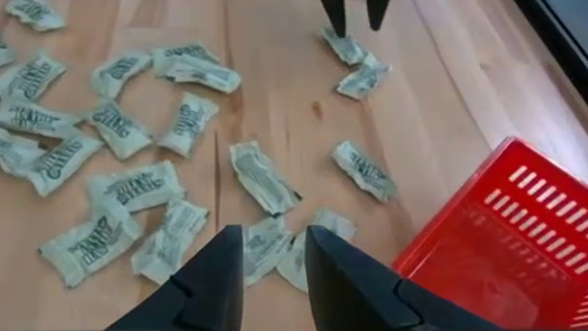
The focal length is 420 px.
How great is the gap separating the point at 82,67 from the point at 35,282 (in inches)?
6.97

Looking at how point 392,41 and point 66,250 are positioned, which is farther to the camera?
point 392,41

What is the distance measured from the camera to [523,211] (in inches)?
12.21

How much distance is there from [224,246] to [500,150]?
24.3 centimetres

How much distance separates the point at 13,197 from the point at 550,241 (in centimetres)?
35.3

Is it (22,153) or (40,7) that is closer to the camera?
(22,153)

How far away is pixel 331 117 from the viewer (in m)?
0.350

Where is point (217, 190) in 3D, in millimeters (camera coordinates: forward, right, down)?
(282, -52, 17)

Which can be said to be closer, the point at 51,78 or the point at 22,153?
the point at 22,153

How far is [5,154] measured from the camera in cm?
24.8

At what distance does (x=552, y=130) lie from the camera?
405 mm

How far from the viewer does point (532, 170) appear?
296 mm

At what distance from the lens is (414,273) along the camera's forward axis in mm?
277

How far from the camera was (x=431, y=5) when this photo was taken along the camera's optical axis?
49.5 centimetres

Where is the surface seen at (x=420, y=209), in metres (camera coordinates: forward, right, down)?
(0.315, 0.089, 0.031)

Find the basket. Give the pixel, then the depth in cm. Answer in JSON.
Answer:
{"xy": [532, 244], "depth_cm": 31.3}

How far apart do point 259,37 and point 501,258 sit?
265 mm

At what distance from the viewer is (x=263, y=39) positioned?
1.283 ft
